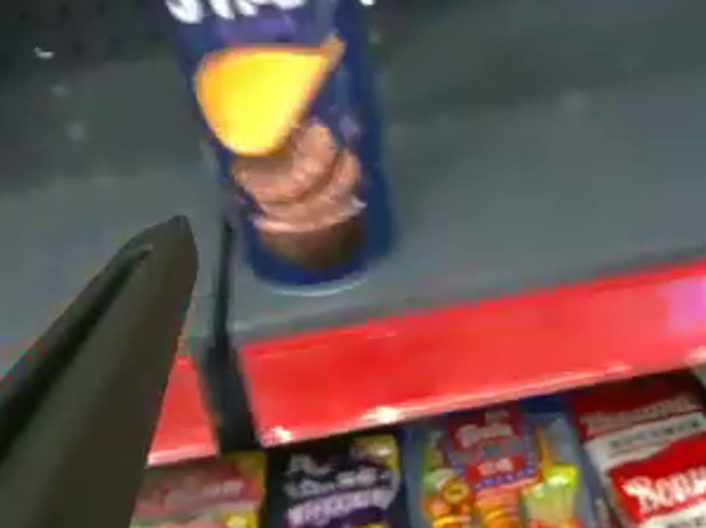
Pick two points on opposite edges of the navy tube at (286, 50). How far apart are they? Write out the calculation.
Real size ~ 6.1 cm
Opposite edges: (186, 69), (366, 36)
Size in pixels = sqrt((366 - 186)**2 + (69 - 36)**2) = 183 px
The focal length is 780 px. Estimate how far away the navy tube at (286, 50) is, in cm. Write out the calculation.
Depth = focal length * real size / size in pixels = 780 * 6.1 / 183 = 26.0 cm
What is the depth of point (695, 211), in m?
0.327
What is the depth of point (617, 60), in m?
0.443
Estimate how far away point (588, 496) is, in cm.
66.7
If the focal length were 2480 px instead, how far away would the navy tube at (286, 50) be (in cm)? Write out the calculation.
Depth = focal length * real size / size in pixels = 2480 * 6.1 / 183 = 82.7 cm
